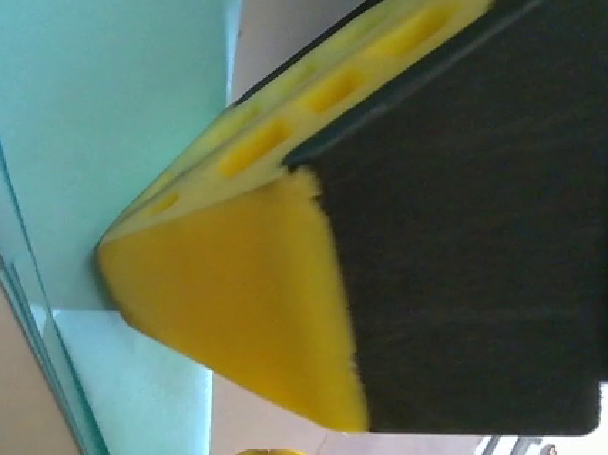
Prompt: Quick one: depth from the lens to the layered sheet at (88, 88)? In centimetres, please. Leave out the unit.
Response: 7.8

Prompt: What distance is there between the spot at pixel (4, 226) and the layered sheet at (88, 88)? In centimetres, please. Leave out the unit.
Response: 2.2

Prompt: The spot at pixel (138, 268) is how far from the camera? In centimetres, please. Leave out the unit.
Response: 7.3

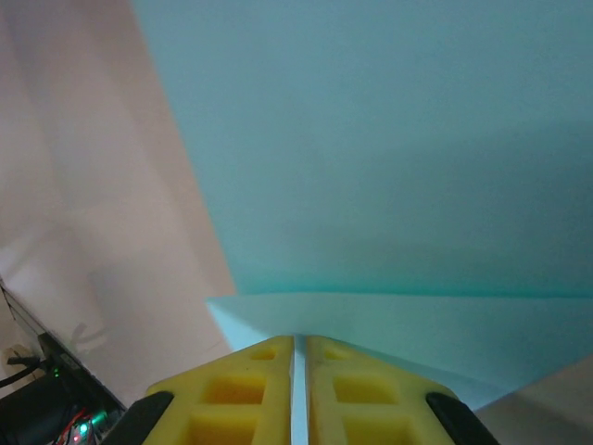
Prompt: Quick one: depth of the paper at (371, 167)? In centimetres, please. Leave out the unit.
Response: 7.7

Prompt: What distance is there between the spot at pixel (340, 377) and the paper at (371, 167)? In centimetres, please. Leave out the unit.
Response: 4.3

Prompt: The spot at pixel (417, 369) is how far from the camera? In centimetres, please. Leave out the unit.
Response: 8.5

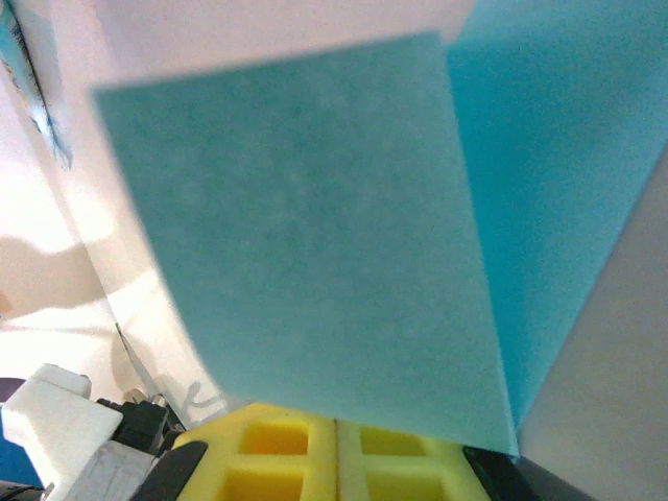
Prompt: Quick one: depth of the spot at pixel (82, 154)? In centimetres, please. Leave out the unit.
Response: 29.2

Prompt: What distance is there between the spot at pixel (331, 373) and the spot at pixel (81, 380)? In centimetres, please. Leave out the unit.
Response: 9.7

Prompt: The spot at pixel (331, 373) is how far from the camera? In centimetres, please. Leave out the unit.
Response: 6.2

